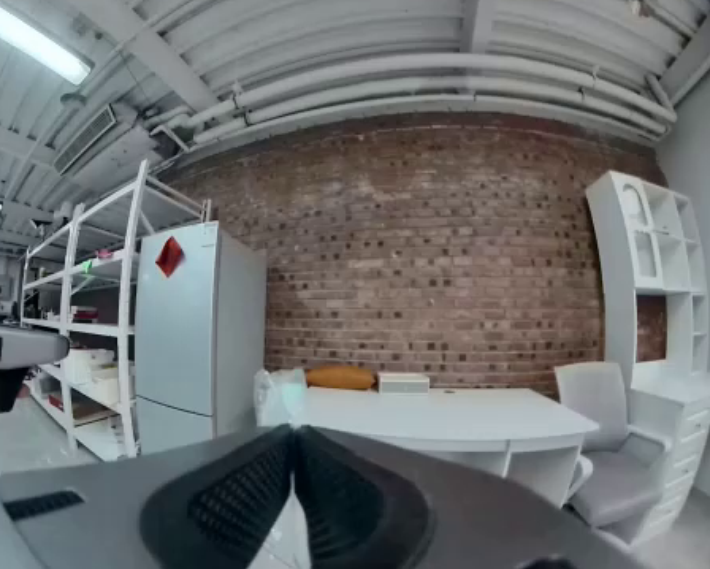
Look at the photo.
Q: What distance separates the point at (506, 390) from the camera in meters? Answer in JSON.
A: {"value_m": 1.21}
Q: how far the brick wall near (454, 279) from the point at (100, 135)
In meters, please. Answer in JSON.
A: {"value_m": 2.92}
Q: distance camera the brick wall near (454, 279)
In meters, please. Answer in JSON.
A: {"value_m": 1.39}
